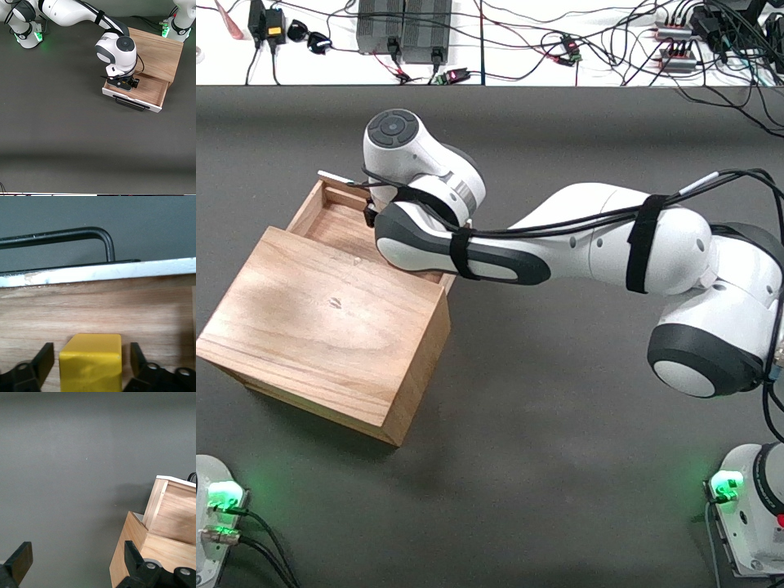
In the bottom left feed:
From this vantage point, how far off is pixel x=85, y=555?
0.651 meters
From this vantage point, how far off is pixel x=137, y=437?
0.567 meters
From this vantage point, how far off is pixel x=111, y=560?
0.657 meters
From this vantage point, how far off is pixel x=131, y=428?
0.561 meters
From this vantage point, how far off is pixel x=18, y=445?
0.558 meters
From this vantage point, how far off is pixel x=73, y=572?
0.666 meters
